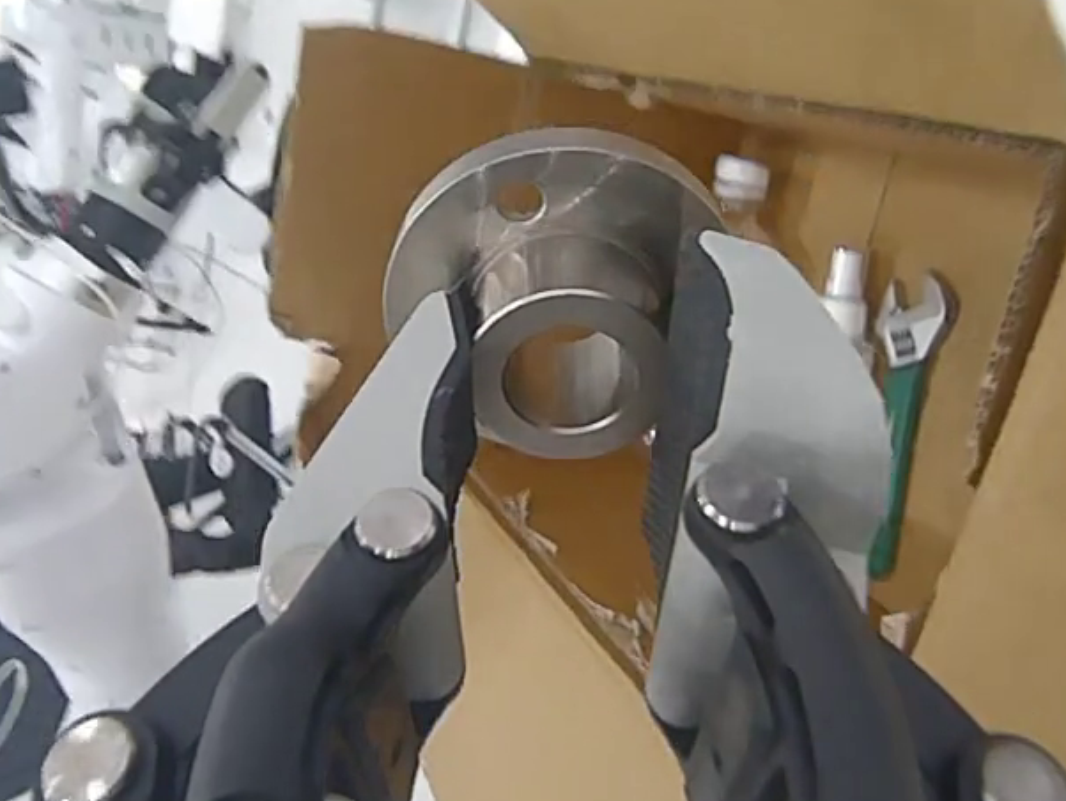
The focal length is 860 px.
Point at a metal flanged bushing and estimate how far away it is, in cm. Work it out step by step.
Position in the image: (563, 231)
Opposite edges: (489, 436), (592, 132)
Span in the image = √((592 − 489)² + (436 − 132)²) = 321 px
Physical span ≈ 4.7 cm
Distance = focal length × physical span ÷ span in the image = 860 × 4.7 ÷ 321 = 12.6 cm
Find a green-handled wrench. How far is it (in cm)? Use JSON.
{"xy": [911, 335], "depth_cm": 41.3}
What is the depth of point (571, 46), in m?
0.38
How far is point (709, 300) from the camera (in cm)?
11.3
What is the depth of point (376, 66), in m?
0.40
